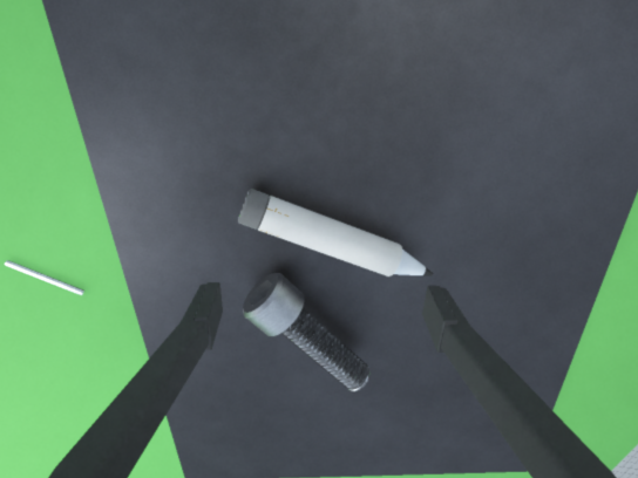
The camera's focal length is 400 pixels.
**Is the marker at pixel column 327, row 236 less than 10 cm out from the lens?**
no

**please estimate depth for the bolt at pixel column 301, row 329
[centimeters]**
22.9 cm

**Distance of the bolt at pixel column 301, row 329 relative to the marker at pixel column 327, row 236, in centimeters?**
6.0 cm

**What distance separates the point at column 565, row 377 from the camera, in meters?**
0.290 m

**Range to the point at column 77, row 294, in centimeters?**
24.2 cm

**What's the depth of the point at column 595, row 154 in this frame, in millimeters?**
207 mm

